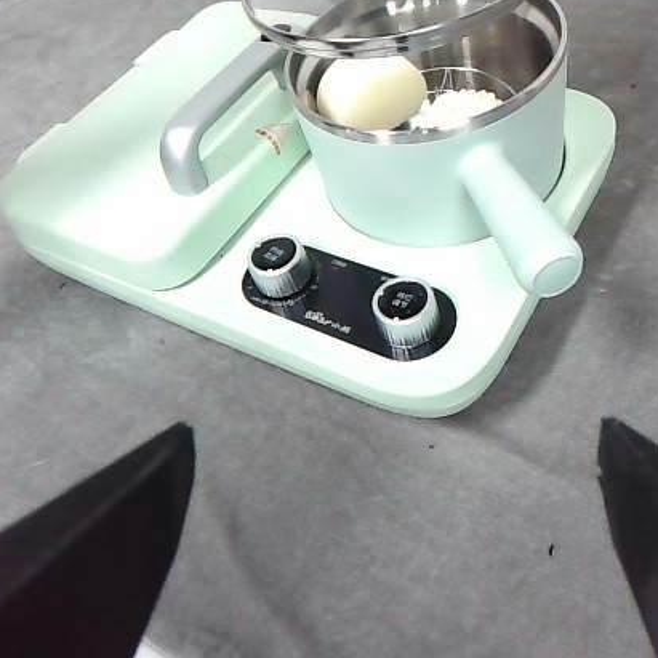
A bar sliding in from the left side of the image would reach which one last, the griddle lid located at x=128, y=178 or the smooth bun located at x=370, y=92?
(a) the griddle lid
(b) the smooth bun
(b)
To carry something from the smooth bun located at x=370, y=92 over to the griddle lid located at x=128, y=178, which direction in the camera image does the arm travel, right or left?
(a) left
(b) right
(a)
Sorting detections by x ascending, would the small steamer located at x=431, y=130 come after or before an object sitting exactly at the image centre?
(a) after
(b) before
(a)
